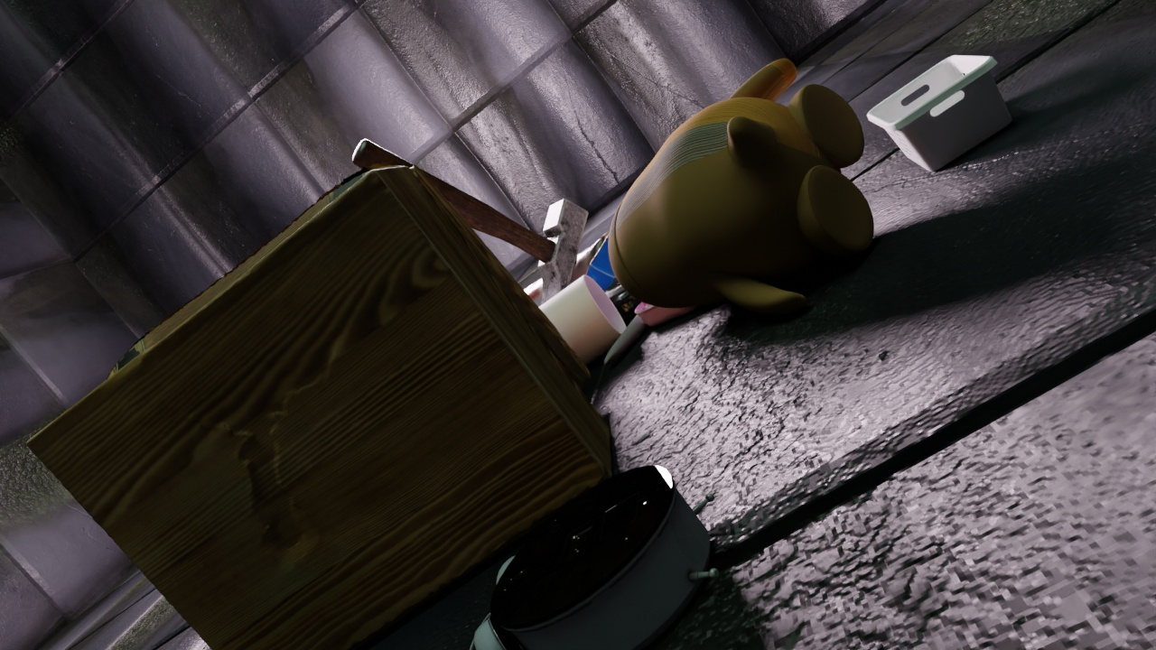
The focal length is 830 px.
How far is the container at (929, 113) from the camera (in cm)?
63.8
